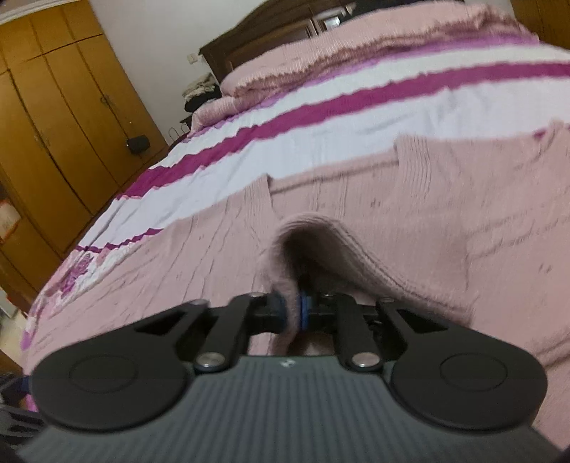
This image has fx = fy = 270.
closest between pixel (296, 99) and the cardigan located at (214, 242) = cardigan located at (214, 242)
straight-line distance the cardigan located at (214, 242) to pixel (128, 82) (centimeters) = 278.9
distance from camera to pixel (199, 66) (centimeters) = 193.3
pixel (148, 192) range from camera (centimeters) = 60.3
